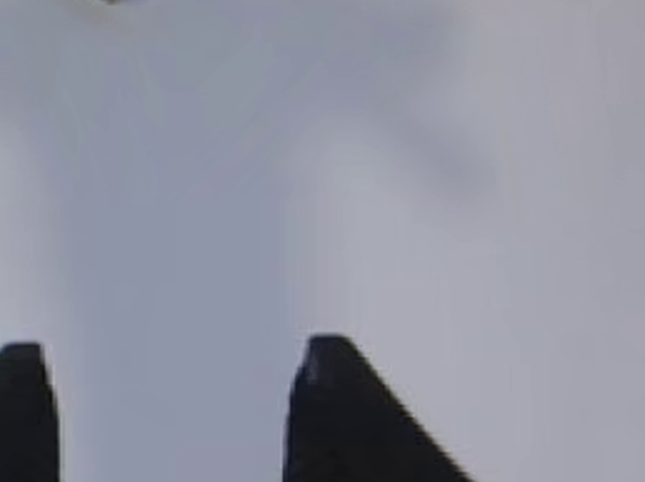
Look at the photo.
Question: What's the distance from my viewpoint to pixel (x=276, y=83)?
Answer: 382 mm.

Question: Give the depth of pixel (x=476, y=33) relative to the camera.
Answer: 397 mm.

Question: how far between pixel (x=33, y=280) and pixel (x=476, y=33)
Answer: 160 mm.

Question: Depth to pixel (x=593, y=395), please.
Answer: 404 mm.

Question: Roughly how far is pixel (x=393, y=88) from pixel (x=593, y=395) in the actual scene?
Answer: 114 mm.

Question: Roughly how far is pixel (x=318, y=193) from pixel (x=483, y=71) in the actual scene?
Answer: 67 mm.

